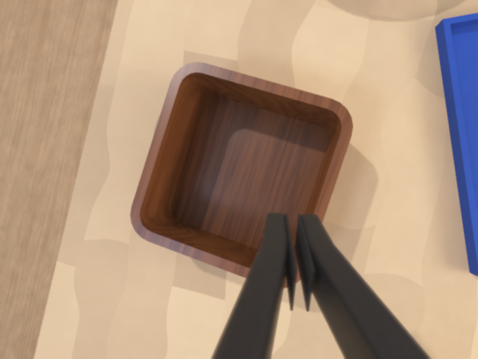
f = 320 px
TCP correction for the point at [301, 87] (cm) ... 3.1 right, 1.9 up
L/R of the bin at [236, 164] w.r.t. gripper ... left
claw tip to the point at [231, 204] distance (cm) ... 19.8
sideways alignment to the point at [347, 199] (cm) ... 7.4 right
